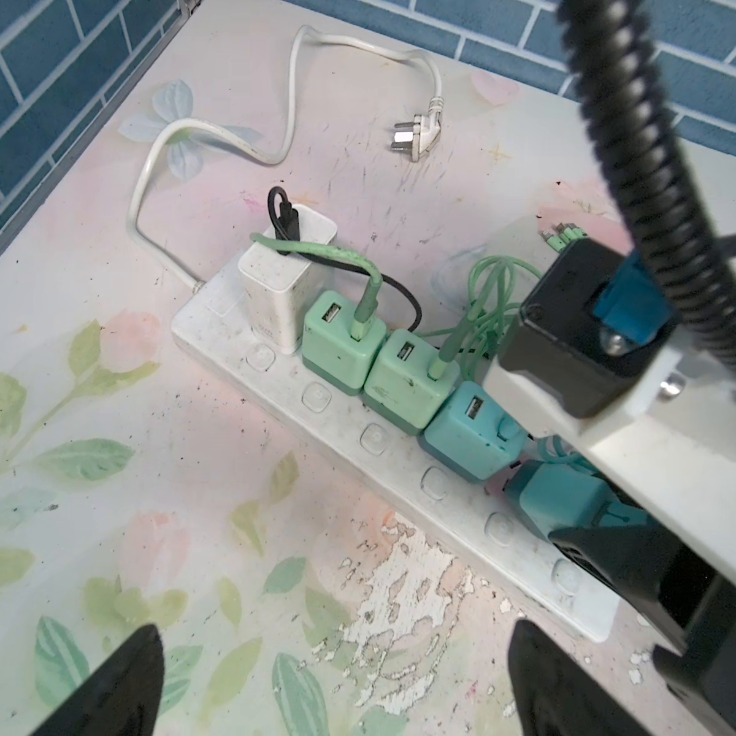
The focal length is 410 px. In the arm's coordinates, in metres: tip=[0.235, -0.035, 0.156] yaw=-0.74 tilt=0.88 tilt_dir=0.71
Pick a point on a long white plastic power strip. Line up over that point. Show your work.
Long white plastic power strip: pixel (337, 417)
Spot straight below the gripper: (290, 612)
Gap right in the image ~ 0.024 m
Gap up in the image ~ 0.100 m
Image right, in the arm's axes = (cos(yaw), sin(yaw)) = (cos(-0.74), sin(-0.74)) = (0.738, -0.674)
Image up, in the arm's axes = (-sin(yaw), cos(yaw)) = (0.674, 0.738)
Move = gap right * image right + gap up * image up = 0.024 * (0.738, -0.674) + 0.100 * (0.674, 0.738) = (0.085, 0.058) m
New position = tip + move = (0.235, -0.035) + (0.085, 0.058) = (0.320, 0.023) m
Length of the move = sqrt(0.085**2 + 0.058**2) = 0.103 m
Already lined up (within 0.02 m)? 0.103 >= 0.02, so no
